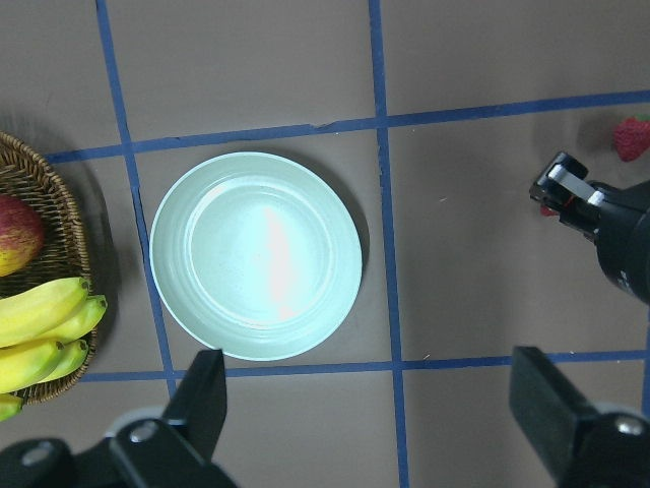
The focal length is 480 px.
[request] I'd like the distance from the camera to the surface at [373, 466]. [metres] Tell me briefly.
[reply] The distance between the lens and the surface at [373, 466] is 0.503 metres.
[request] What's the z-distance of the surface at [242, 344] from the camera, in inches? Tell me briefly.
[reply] The surface at [242, 344] has a depth from the camera of 18.2 inches.
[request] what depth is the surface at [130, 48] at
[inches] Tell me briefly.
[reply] From the lens, the surface at [130, 48] is about 16.6 inches away.
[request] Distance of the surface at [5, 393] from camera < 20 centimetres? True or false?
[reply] false
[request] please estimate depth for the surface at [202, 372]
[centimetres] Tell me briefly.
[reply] Measured from the camera, the surface at [202, 372] is 12.8 centimetres away.
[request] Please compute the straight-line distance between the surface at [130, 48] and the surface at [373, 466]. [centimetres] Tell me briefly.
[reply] The surface at [130, 48] and the surface at [373, 466] sit about 47.4 centimetres from each other.
